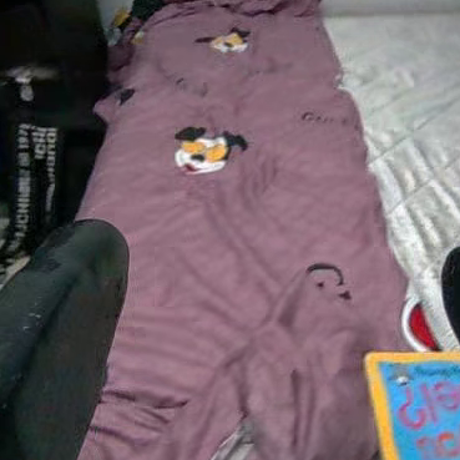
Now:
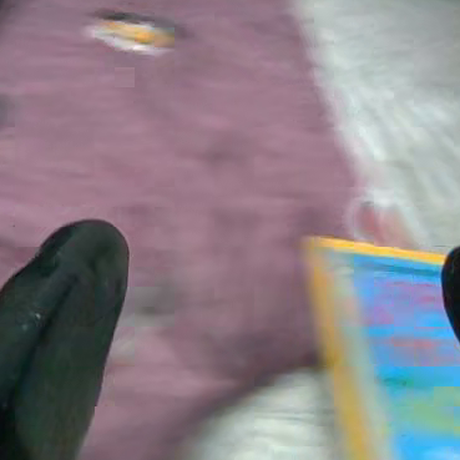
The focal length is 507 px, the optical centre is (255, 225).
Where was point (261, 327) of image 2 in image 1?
[332, 454]
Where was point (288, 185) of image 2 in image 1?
[344, 321]
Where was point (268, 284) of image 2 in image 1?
[334, 420]
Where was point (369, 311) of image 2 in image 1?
[417, 416]
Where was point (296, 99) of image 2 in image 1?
[349, 200]
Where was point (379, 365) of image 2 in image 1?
out of view
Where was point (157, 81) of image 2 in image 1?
[235, 213]
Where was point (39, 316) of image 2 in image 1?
on the gripper
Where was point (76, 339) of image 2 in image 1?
on the gripper
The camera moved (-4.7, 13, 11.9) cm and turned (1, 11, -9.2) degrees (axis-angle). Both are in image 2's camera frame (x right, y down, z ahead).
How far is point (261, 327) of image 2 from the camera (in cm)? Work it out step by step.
Match in image 1: (332, 454)
Lens distortion: small
With the camera's turn undone = (332, 454) rotated by (-1, -11, 9.2) degrees = (196, 465)
Shift in y = 465 - 327 = 138 px
Pixels from centre = 465 - 225 = 240 px
Depth = (focal length * move down - pixels from centre * move ahead) / shift = (507 * 13 - 240 * 11.9) / 138 = (6591 - 2856) / 138 = 3735 / 138 = 27.1 cm
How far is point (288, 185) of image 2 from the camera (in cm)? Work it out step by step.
Match in image 1: (344, 321)
Lens distortion: small
With the camera's turn undone = (344, 321) rotated by (-1, -11, 9.2) degrees = (229, 334)
Shift in y = 334 - 185 = 149 px
Pixels from centre = 334 - 225 = 109 px
Depth = (focal length * move down - pixels from centre * move ahead) / shift = (507 * 13 - 109 * 11.9) / 149 = (6591 - 1297.1) / 149 = 5293.9 / 149 = 35.5 cm
